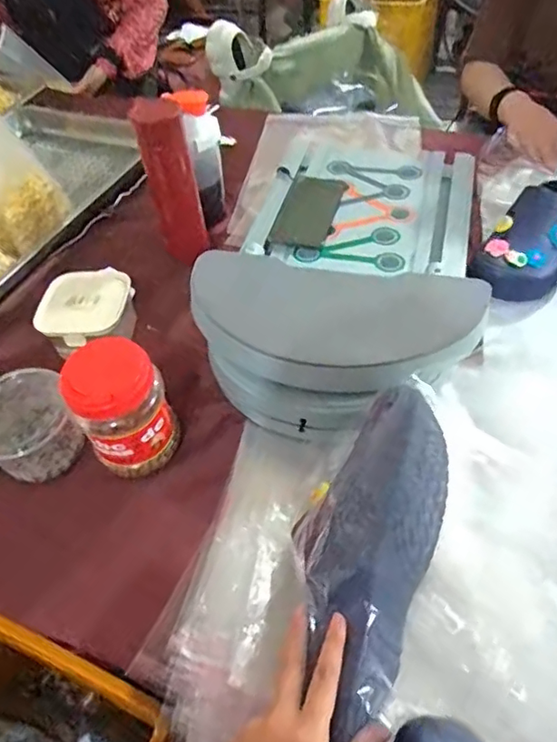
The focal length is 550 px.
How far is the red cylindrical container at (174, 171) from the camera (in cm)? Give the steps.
Edges: (147, 98), (194, 263)
Real span ≈ 24.4 cm
Span in pixels = √((194 − 147)² + (263 − 98)²) = 172 px
Distance = focal length × real span ÷ span in pixels = 550 × 24.4 ÷ 172 = 78.0 cm
